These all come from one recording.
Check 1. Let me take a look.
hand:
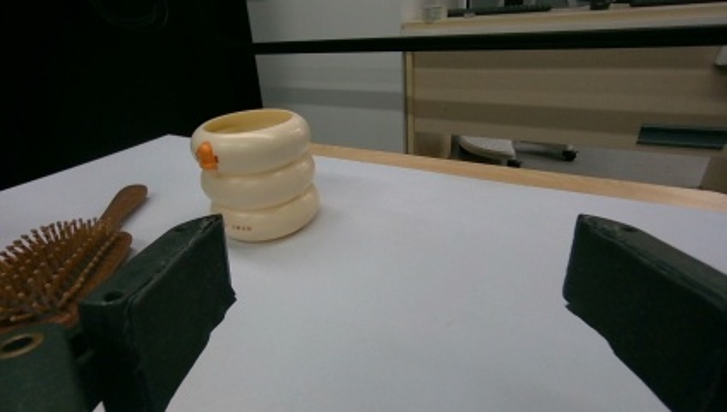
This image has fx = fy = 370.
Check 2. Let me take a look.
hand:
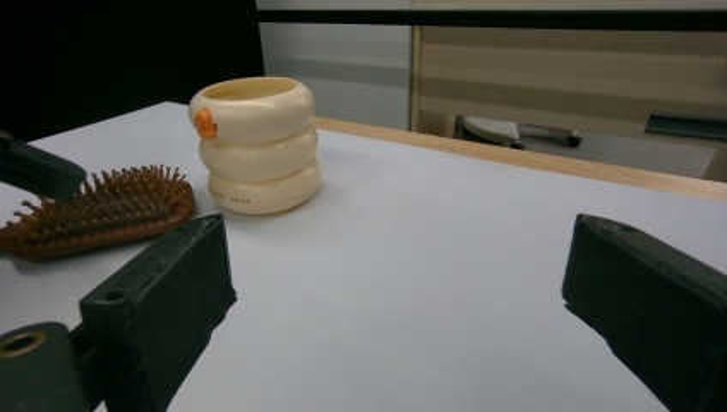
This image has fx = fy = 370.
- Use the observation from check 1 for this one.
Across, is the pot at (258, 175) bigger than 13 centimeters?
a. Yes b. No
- b.
